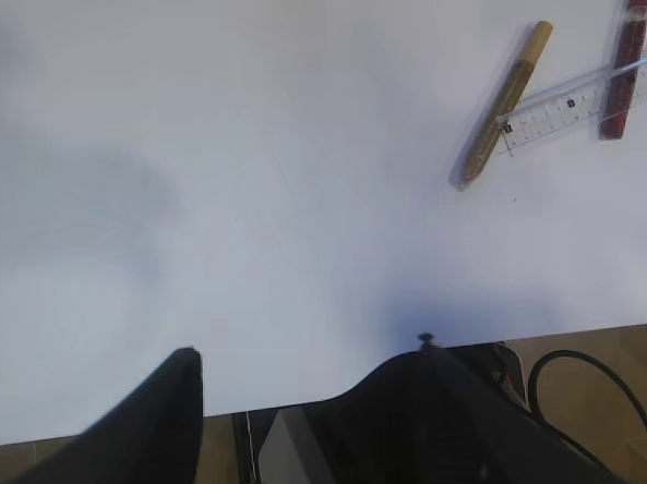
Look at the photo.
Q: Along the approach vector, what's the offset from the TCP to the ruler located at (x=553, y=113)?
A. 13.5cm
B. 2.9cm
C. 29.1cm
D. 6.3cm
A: C
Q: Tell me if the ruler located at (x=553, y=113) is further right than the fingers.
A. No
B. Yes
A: B
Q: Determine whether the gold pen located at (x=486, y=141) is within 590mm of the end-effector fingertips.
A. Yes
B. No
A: A
